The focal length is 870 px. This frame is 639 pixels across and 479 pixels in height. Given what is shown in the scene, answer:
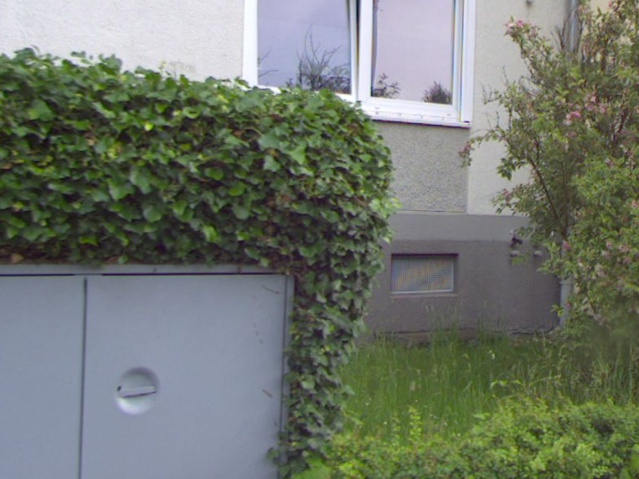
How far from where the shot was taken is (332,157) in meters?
3.21

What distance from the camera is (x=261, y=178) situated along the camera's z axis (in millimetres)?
3089

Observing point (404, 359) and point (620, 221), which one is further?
point (404, 359)

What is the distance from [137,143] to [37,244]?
44cm

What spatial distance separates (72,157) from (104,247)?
0.31m

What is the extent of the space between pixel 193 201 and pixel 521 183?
5.09 metres

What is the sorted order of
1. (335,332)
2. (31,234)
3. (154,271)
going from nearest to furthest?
(31,234) < (154,271) < (335,332)

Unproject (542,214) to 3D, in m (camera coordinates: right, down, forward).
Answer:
(1.91, -0.21, 7.26)

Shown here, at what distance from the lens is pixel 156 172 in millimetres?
2962

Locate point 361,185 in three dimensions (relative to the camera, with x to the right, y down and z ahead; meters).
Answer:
(0.17, -0.20, 3.28)

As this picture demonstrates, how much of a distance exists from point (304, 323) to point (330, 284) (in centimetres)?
17

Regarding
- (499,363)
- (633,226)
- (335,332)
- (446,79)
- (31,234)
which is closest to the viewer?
(31,234)

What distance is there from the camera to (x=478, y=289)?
8.76m

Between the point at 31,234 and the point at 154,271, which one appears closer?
the point at 31,234

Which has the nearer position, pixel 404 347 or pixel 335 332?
pixel 335 332

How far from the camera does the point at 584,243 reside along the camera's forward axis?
5.45 m

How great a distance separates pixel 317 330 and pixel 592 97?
13.3ft

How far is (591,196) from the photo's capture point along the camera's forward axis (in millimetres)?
5274

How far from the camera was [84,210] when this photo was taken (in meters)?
2.83

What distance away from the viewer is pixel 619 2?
19.8 feet

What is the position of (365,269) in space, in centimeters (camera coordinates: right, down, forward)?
(18, 11, 339)

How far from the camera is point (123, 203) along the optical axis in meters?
2.90

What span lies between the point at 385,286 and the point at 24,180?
5.76 m
